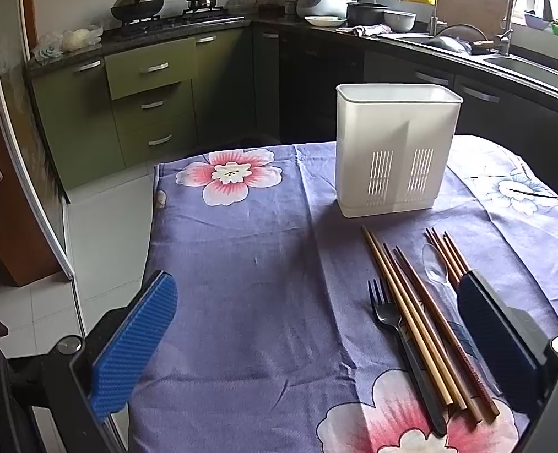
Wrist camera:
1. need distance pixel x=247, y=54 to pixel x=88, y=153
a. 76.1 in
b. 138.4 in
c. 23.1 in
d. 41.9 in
d
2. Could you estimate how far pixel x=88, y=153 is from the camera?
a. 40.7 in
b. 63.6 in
b
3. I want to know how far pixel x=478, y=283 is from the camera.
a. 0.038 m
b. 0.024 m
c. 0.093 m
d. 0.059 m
c
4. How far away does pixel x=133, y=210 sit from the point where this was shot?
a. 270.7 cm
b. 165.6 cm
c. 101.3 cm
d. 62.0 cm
b
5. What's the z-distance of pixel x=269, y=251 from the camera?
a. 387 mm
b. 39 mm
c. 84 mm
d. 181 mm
a
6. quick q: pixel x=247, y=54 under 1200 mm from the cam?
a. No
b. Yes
a
